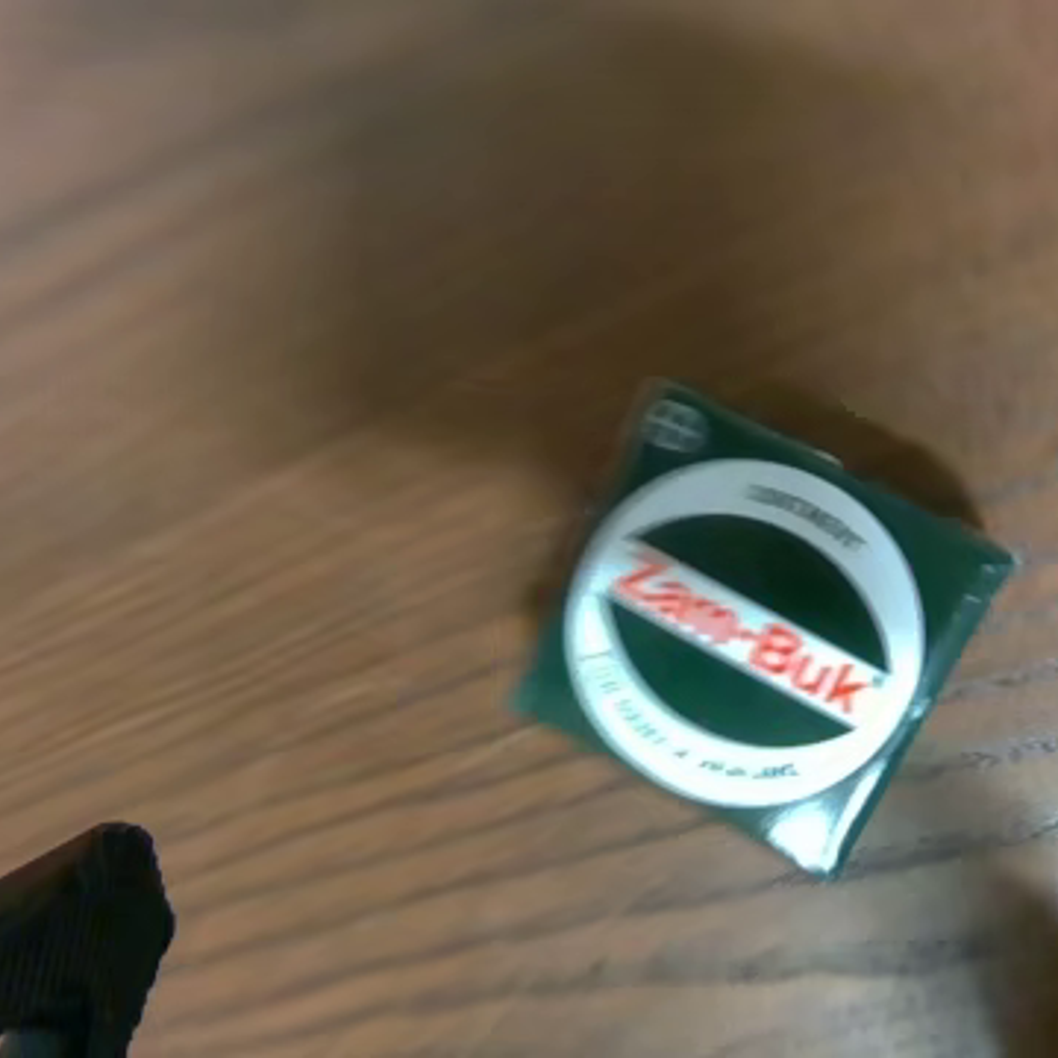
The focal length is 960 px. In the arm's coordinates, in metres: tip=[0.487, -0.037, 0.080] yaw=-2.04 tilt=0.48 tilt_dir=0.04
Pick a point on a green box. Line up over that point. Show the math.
Green box: pixel (756, 630)
Spot straight below the gripper: (677, 727)
Gap right in the picture ≈ 0.013 m
Gap up in the picture ≈ 0.017 m
Picture right, in the arm's axes = (cos(yaw), sin(yaw)) = (cos(-2.04), sin(-2.04)) = (-0.452, -0.892)
Picture up, in the arm's axes = (-sin(yaw), cos(yaw)) = (0.892, -0.452)
Move = gap right × picture right + gap up × picture up = 0.013 × (-0.452, -0.892) + 0.017 × (0.892, -0.452) = (0.009, -0.019) m
New position = tip + move = (0.487, -0.037) + (0.009, -0.019) = (0.496, -0.056) m
Distance to move = √(0.009² + (-0.019)²) = 0.021 m
Lined up before the move (within 0.02 m)? 0.021 ≥ 0.02, so no
